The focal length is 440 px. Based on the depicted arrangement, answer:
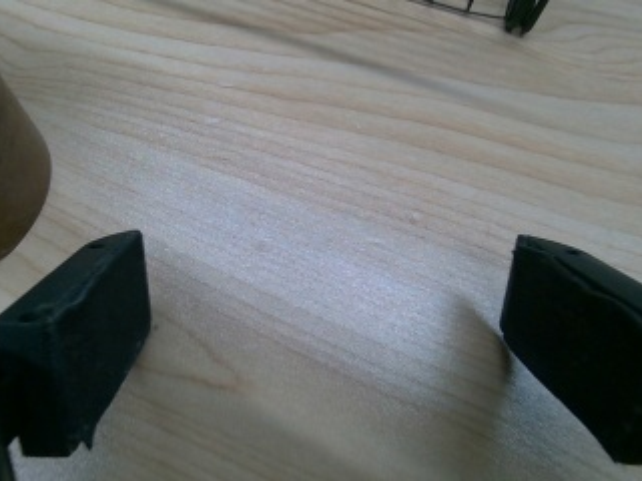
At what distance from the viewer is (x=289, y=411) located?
93mm

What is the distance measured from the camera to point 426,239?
0.381ft

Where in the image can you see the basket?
(516, 11)

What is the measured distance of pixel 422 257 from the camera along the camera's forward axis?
0.113 metres

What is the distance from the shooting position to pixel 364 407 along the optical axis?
9.5 centimetres

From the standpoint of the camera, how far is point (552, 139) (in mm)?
136

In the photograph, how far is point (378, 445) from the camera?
0.092m

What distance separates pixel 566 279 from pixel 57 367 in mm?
80

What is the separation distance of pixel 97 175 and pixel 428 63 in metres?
0.110

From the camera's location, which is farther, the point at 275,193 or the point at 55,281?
the point at 275,193

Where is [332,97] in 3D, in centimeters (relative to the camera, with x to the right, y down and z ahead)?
(0.3, -4.4, 13.6)

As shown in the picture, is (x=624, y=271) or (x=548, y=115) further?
(x=548, y=115)

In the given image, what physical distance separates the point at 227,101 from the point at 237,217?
41mm

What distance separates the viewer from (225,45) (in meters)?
0.142

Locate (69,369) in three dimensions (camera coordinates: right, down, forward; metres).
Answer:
(-0.035, 0.018, 0.058)

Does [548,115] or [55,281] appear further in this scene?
[548,115]

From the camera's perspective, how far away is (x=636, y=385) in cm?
6.4
